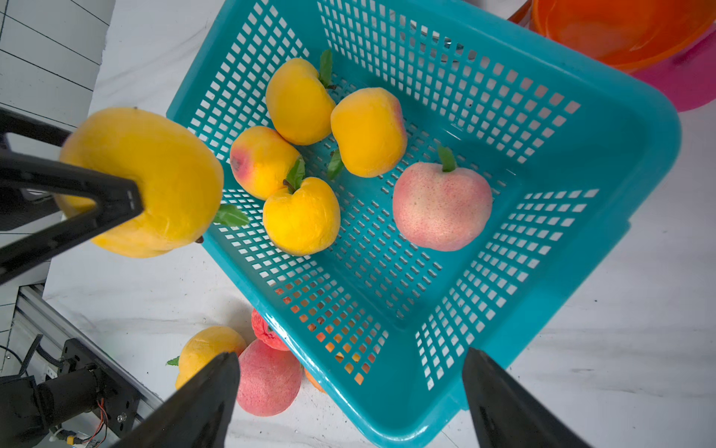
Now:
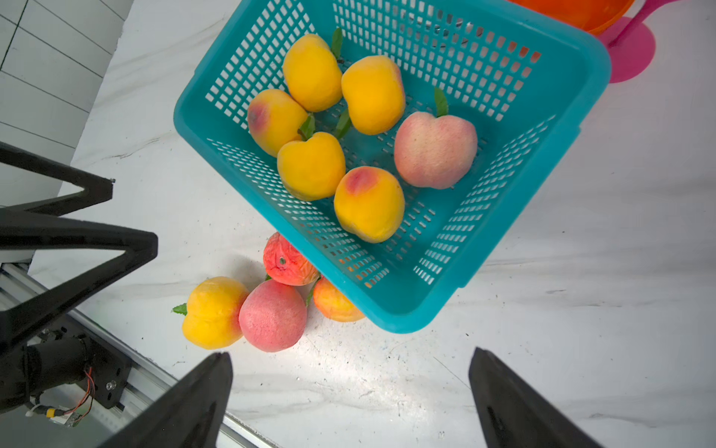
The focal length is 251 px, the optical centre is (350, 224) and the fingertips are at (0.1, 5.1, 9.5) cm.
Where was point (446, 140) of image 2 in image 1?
[452, 208]
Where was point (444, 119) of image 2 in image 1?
[451, 180]
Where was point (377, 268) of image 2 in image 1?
[376, 332]
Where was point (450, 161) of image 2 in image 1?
[457, 231]
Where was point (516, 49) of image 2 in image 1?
[546, 95]
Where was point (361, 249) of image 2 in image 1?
[359, 308]
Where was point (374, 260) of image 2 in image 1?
[373, 321]
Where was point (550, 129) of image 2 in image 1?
[592, 211]
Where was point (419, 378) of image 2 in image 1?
out of view
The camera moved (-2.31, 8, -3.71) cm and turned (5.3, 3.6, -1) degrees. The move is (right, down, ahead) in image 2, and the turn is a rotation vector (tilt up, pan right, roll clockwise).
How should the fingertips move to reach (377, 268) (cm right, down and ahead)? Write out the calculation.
In image 1: (376, 332)
Lens distortion: small
Corrected for the turn = (376, 332) rotated by (-5.3, -3.6, 1) degrees = (359, 361)
Shift in y = 361 - 268 = 93 px
Pixels from centre = 361 - 224 = 137 px
Depth = (focal length * move down - pixels from centre * move ahead) / shift = (251 * 8 - 137 * (-3.71)) / 93 = (2008 - (-508.27)) / 93 = 2516.27 / 93 = 27.1 cm
Right of the camera ~ 2.9 cm
Down from the camera ~ 4.4 cm
From the fingertips = (right, down, depth) - fingertips = (2.9, 4.4, 27.1) - (0.1, 5.1, 9.5) = (2.8, -0.7, 17.6) cm
Between the fingers? no
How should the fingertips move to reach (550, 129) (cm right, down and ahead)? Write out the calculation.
In image 1: (592, 211)
Lens distortion: small
Corrected for the turn = (592, 211) rotated by (-5.3, -3.6, 1) degrees = (563, 238)
Shift in y = 238 - 129 = 109 px
Pixels from centre = 238 - 224 = 14 px
Depth = (focal length * move down - pixels from centre * move ahead) / shift = (251 * 8 - 14 * (-3.71)) / 109 = (2008 - (-51.94)) / 109 = 2059.94 / 109 = 18.9 cm
Right of the camera ~ 15.2 cm
Down from the camera ~ -6.7 cm
From the fingertips = (right, down, depth) - fingertips = (15.2, -6.7, 18.9) - (0.1, 5.1, 9.5) = (15.1, -11.8, 9.4) cm
Between the fingers? no
